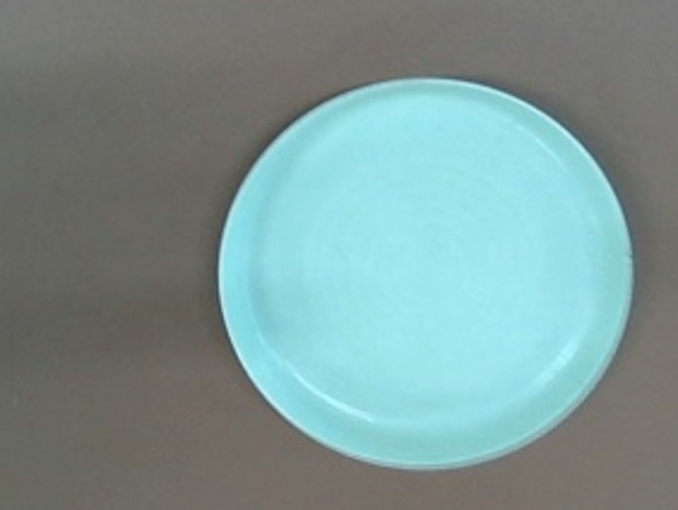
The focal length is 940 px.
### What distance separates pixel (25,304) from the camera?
44.5 centimetres

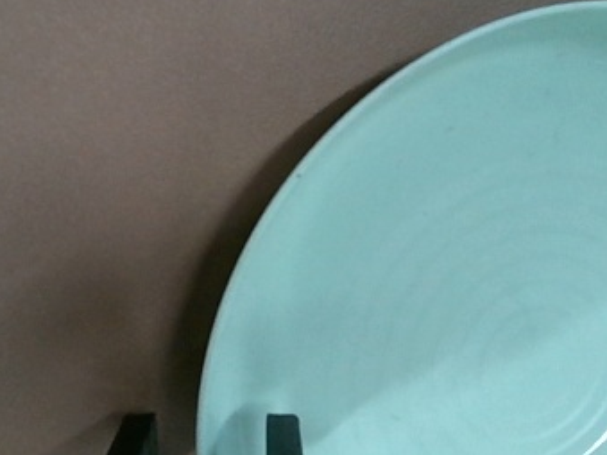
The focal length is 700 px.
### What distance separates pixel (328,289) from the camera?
16.4 centimetres

